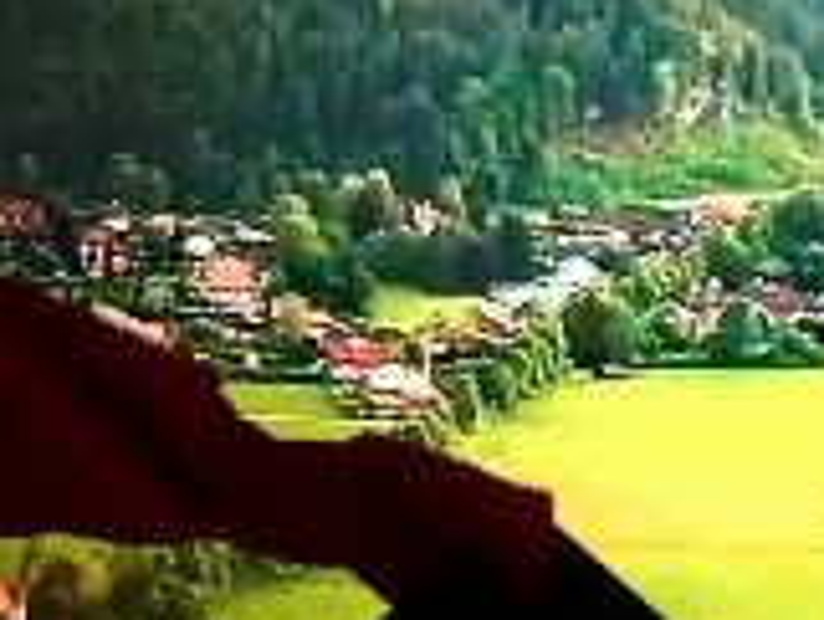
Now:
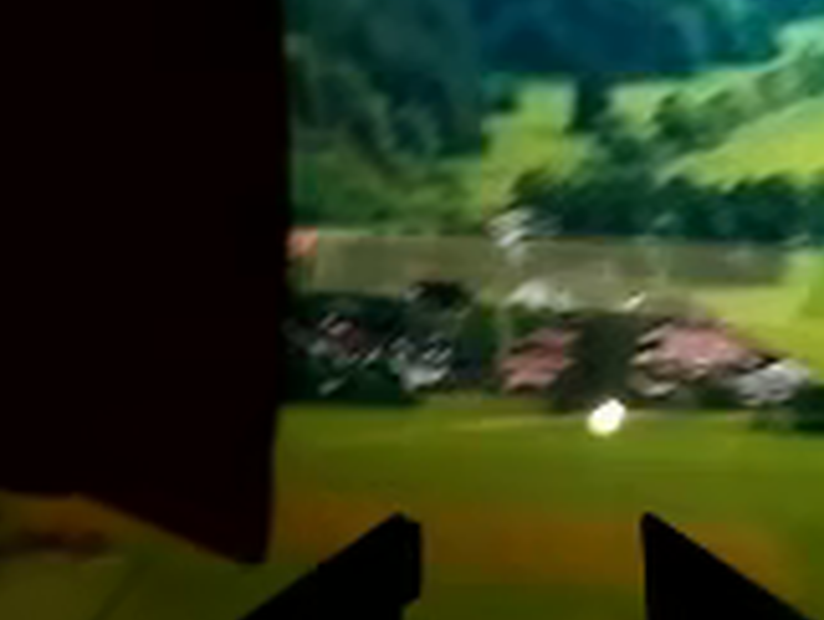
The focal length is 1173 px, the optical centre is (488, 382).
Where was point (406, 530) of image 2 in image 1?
on the gripper
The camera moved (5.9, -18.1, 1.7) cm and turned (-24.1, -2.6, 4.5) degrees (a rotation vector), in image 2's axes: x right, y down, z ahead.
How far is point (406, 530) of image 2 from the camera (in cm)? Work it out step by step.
Same point in image 1: it moves with the camera, so can't triangulate
Depth by eye ≈ 15.7 cm
